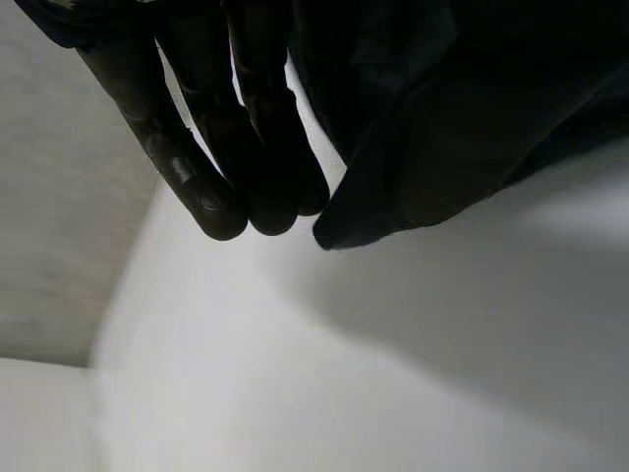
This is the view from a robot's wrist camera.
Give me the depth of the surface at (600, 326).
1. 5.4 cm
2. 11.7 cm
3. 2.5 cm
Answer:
2
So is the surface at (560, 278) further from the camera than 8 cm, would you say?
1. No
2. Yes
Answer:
2
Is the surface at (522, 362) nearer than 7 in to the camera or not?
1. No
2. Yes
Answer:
2
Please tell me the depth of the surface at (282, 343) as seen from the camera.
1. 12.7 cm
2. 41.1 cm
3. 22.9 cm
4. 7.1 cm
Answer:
3
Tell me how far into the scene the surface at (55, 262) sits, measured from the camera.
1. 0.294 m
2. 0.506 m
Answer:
2
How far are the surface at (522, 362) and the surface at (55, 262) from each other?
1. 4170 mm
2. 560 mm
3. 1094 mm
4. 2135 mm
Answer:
2
